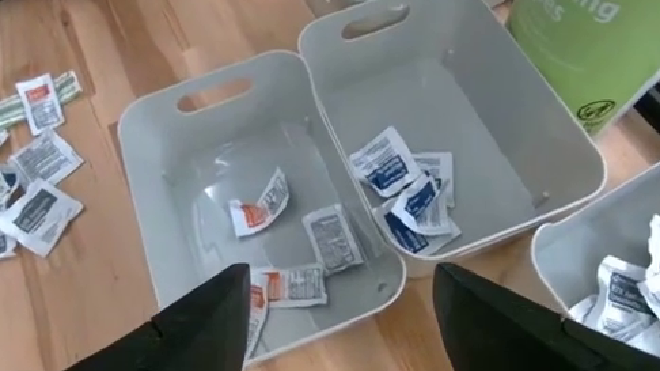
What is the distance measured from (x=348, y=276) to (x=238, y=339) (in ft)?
0.759

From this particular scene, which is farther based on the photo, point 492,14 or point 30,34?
point 30,34

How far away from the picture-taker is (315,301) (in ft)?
1.008

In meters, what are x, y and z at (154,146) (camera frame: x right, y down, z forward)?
(-0.130, -0.029, 0.320)

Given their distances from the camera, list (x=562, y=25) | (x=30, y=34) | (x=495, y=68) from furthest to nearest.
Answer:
(x=30, y=34), (x=495, y=68), (x=562, y=25)

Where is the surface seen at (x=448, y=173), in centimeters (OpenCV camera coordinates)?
(9.2, -0.9, 34.7)

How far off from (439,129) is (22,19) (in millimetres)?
443

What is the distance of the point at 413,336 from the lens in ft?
1.000

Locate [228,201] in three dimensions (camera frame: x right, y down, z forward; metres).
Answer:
(-0.081, 0.013, 0.348)

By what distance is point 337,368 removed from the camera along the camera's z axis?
29.7 cm

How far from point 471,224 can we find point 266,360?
17.8cm

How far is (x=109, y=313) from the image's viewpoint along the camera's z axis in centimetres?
31.7

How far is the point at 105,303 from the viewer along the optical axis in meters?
0.321

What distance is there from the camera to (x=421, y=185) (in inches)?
13.02

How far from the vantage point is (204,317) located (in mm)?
73

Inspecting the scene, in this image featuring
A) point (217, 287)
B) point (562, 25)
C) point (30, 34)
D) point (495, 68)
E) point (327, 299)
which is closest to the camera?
point (217, 287)

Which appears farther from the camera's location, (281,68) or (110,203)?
(110,203)

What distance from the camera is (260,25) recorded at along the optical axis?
0.435 meters

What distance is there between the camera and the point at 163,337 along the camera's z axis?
0.066 metres

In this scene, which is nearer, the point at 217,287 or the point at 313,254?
the point at 217,287

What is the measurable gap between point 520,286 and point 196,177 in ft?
0.827

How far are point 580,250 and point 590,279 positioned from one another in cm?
2.1

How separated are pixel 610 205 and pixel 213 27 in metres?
0.378
